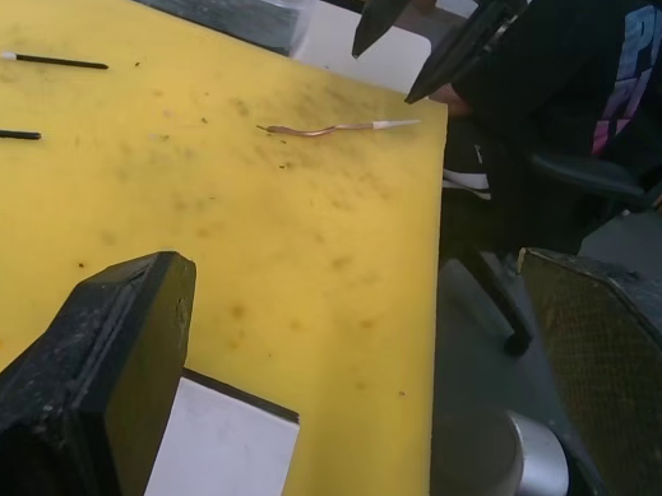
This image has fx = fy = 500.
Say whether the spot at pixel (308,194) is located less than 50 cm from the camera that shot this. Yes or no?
yes
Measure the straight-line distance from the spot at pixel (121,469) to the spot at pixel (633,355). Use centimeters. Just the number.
6.7
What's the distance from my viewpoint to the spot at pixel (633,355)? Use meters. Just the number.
0.069
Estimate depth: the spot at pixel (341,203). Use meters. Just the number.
0.258
